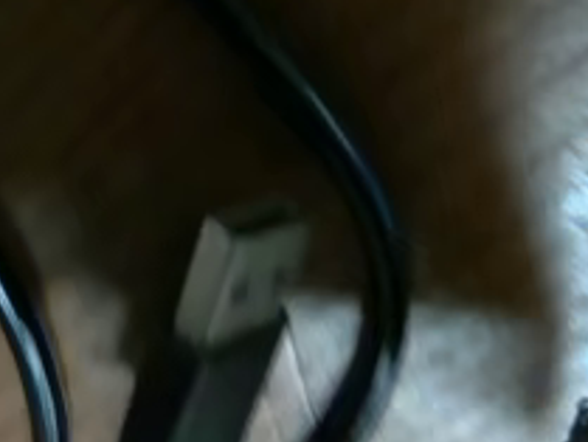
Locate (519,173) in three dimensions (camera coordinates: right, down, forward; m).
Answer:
(0.022, -0.005, 0.091)

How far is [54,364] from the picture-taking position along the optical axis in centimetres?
10.3

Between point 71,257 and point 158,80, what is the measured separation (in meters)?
0.022

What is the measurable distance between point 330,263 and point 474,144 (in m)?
0.019

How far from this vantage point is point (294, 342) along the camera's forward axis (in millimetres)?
101

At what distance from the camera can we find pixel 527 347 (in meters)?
0.101

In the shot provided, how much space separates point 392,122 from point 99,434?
0.167ft

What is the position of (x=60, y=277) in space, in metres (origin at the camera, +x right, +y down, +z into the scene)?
(-0.025, 0.006, 0.098)

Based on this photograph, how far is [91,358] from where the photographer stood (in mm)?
102

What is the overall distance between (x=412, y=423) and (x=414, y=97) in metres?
0.039

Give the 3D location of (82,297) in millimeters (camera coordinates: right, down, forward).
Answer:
(-23, 8, 99)

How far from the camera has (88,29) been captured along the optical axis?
0.279 ft

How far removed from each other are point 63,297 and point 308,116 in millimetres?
34

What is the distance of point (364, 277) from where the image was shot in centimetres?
9.7

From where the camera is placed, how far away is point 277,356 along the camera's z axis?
0.100m

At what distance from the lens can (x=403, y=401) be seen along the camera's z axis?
10.4 centimetres

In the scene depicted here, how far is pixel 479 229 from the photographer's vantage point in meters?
0.094

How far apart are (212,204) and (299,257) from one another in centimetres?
1.0
